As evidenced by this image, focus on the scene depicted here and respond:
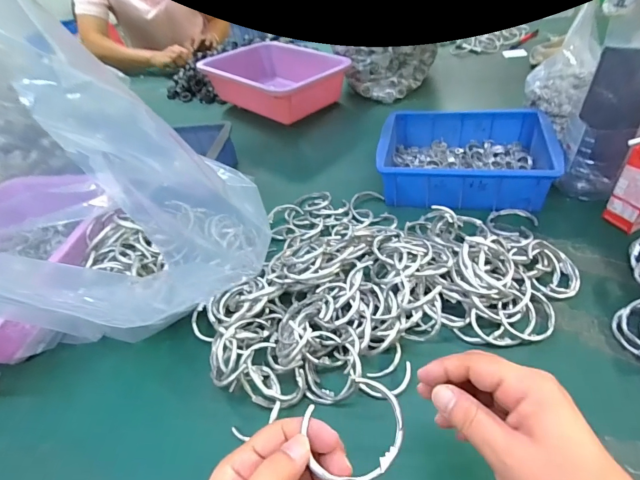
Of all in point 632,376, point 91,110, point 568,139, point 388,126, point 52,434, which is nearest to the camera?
point 632,376

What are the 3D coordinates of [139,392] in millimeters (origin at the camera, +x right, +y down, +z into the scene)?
(-188, 161, 404)

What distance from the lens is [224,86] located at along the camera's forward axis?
840 mm

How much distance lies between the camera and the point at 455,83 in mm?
872

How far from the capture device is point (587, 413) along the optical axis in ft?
1.003

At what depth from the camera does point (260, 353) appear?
0.396 metres

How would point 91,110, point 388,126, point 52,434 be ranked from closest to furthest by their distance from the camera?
point 52,434 → point 388,126 → point 91,110

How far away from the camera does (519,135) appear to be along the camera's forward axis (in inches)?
22.36

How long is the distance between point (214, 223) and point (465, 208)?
343 millimetres

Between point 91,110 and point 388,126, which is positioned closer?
point 388,126

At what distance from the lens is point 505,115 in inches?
22.00

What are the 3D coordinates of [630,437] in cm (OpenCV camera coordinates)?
(26.1, 16.6, 28.6)

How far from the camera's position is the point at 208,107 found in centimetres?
92.4

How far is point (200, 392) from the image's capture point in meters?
0.391

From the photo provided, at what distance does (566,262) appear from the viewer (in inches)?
15.94

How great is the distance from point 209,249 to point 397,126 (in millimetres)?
374

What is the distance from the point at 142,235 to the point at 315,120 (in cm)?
46.5

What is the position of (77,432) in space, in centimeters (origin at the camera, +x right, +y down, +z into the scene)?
(-23.9, 19.1, 38.4)

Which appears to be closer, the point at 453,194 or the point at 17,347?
the point at 17,347

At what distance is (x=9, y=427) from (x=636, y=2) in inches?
95.23

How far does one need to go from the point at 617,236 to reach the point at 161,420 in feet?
1.858

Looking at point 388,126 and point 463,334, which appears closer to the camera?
point 463,334

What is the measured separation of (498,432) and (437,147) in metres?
0.493
